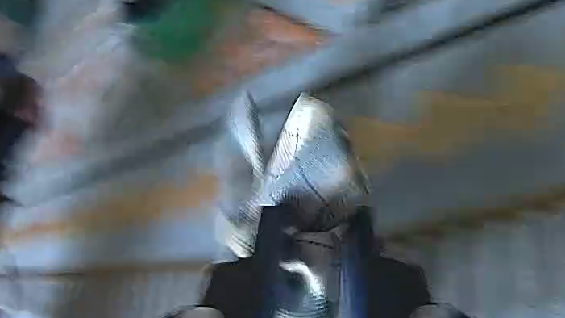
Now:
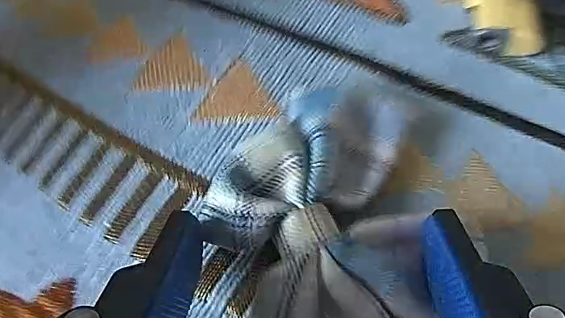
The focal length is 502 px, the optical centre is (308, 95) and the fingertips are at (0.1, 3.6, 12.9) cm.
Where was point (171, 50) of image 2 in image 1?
[197, 181]
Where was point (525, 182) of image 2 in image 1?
[476, 80]
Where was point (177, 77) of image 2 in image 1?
[208, 195]
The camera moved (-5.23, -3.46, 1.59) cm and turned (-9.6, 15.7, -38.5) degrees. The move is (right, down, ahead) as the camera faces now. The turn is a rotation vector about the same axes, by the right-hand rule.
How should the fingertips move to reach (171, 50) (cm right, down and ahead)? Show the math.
In image 1: (197, 181)
Lens distortion: small
Without the rotation = (197, 181) rotated by (9.6, -15.7, 38.5) degrees = (44, -39)
Disparity in x = 44 − 171 = -127 px
Pixels from centre = 44 − 308 = -264 px
Depth = (focal length × move right − pixels from centre × move ahead) ÷ disparity = (502 × (-5.23) − (-264) × 1.59) ÷ (-127) = (-2625.46 − (-419.76)) ÷ (-127) = -2205.7 ÷ (-127) = 17.4 cm
Right of the camera ≈ -4.9 cm
Down from the camera ≈ -1.6 cm
From the fingertips = (right, down, depth) − fingertips = (-4.9, -1.6, 17.4) − (0.1, 3.6, 12.9) = (-5.0, -5.2, 4.5) cm
Would the fingertips close on that exact spot? no
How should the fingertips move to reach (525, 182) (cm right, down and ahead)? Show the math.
In image 1: (476, 80)
Lens distortion: large, but it has little effect on this depth
Without the rotation = (476, 80) rotated by (9.6, -15.7, 38.5) degrees = (343, 63)
Disparity in x = 343 − 525 = -182 px
Pixels from centre = 343 − 308 = 35 px
Depth = (focal length × move right − pixels from centre × move ahead) ÷ disparity = (502 × (-5.23) − 35 × 1.59) ÷ (-182) = (-2625.46 − 55.65) ÷ (-182) = -2681.11 ÷ (-182) = 14.7 cm
Right of the camera ≈ 6.9 cm
Down from the camera ≈ 2.8 cm
From the fingertips = (right, down, depth) − fingertips = (6.9, 2.8, 14.7) − (0.1, 3.6, 12.9) = (6.8, -0.8, 1.8) cm
Would the fingertips close on that exact spot? no
